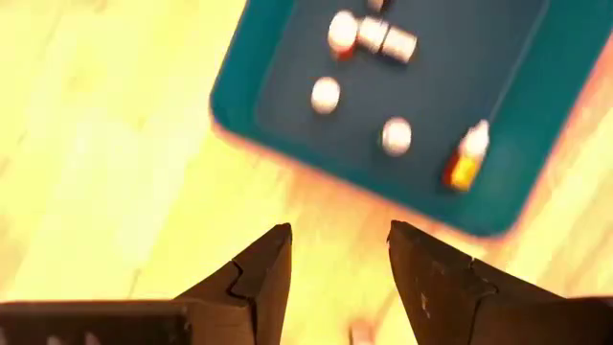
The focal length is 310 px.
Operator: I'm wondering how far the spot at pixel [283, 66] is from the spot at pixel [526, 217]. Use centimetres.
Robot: 21.8
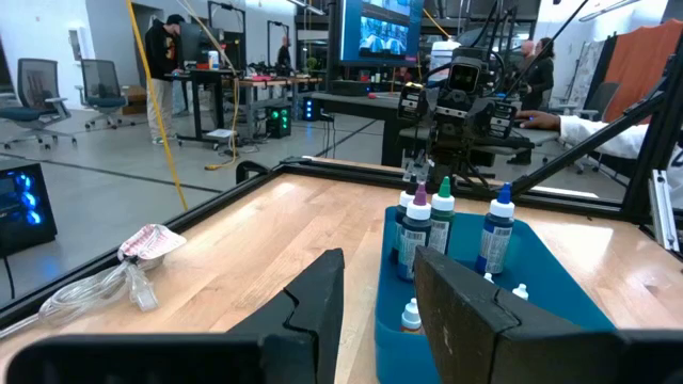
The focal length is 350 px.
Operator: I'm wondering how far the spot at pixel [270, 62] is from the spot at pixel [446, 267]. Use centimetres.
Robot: 461.6
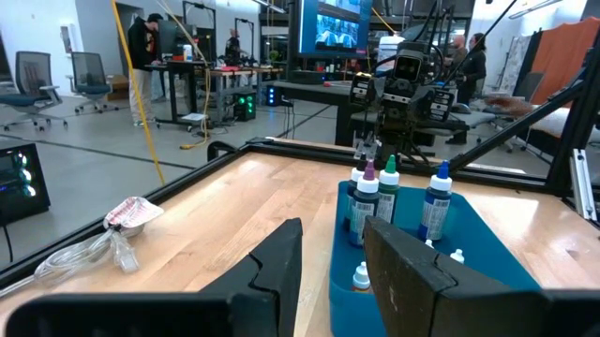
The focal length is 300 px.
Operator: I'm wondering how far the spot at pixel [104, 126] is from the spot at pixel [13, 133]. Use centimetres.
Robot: 84.8
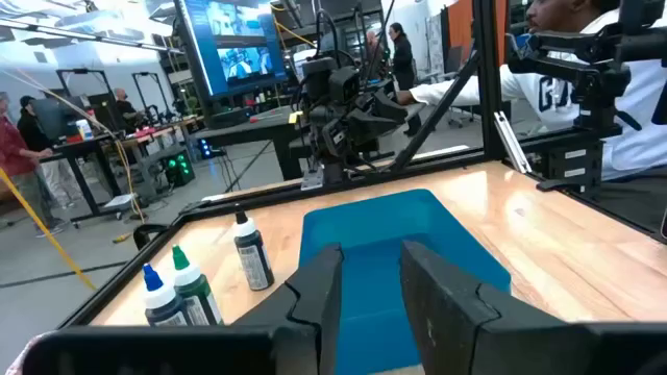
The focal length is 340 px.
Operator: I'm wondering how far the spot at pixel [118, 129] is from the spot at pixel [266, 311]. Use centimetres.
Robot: 414.9
